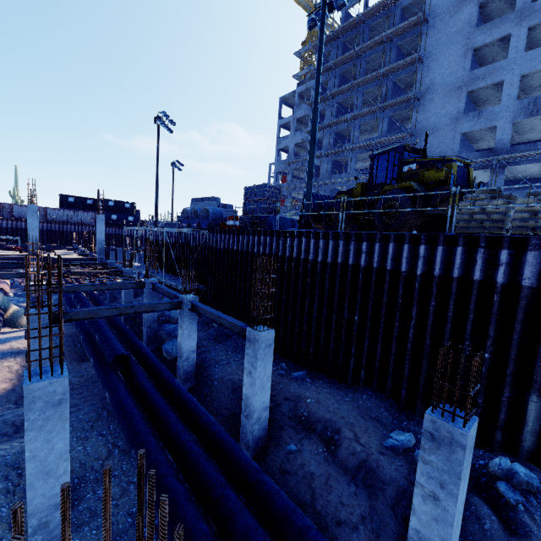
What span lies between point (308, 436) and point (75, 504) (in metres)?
6.70

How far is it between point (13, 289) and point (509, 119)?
5418 cm

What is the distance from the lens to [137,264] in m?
30.0

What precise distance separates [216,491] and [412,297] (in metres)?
7.64

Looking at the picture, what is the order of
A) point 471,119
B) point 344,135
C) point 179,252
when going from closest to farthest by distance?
point 179,252
point 471,119
point 344,135

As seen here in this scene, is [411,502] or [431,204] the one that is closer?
[411,502]

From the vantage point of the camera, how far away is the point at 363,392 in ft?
32.2

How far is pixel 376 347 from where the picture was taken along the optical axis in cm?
985

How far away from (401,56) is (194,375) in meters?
43.6

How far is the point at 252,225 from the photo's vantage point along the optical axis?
54.9 feet

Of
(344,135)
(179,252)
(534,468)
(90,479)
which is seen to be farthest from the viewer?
(344,135)

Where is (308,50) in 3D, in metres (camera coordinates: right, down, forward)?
(7.95, -46.55, 57.19)

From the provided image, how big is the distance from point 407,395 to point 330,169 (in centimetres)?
3629

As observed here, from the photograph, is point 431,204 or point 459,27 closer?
point 431,204

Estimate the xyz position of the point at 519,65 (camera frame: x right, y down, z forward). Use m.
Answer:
(22.32, -18.38, 24.25)

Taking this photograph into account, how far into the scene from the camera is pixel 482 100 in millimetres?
29453

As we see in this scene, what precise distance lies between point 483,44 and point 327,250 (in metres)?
31.5

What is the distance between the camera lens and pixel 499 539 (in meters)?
5.26

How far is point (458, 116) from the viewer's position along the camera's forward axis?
91.0 ft

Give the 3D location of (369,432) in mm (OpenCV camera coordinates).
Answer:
(2998, 4886, 8164)

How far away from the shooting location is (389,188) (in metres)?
11.8

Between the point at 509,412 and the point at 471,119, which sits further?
the point at 471,119

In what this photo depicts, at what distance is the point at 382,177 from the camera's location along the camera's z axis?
33.8 meters
